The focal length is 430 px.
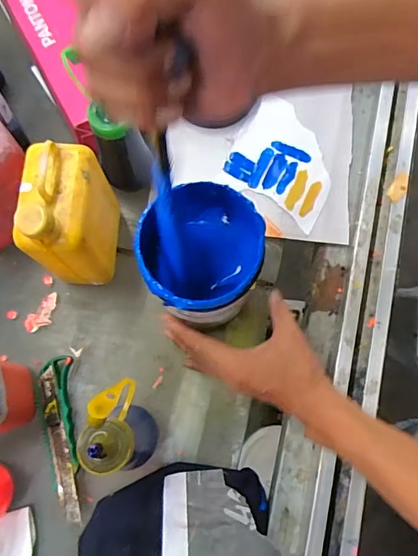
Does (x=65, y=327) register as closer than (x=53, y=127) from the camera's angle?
Yes

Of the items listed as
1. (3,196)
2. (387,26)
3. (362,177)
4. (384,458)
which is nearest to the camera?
(387,26)

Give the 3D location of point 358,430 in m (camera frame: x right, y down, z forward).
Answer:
(0.129, 0.132, 0.371)

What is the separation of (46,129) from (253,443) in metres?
0.777

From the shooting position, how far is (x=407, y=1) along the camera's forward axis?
0.263 meters

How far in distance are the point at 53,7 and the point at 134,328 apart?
0.391 metres

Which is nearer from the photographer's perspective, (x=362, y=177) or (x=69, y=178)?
(x=69, y=178)

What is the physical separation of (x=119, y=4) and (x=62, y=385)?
1.265 ft

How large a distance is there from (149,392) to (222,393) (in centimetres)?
8.1

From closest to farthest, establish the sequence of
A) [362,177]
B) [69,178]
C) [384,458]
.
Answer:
[384,458]
[69,178]
[362,177]

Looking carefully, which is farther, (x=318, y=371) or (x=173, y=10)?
(x=318, y=371)

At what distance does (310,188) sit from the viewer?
53.7 cm

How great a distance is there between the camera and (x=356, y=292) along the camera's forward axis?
483 millimetres

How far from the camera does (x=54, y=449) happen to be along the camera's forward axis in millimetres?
449

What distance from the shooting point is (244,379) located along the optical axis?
408mm

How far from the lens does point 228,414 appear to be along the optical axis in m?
0.477

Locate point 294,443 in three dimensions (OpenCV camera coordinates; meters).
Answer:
(0.094, 0.181, 0.471)

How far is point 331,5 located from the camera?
9.64 inches

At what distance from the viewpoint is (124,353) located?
0.494 metres

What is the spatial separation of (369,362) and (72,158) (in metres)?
0.366

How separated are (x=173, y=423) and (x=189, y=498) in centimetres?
7.7

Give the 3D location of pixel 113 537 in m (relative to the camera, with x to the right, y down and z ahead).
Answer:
(-0.091, 0.248, 0.411)

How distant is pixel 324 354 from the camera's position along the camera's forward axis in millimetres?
484
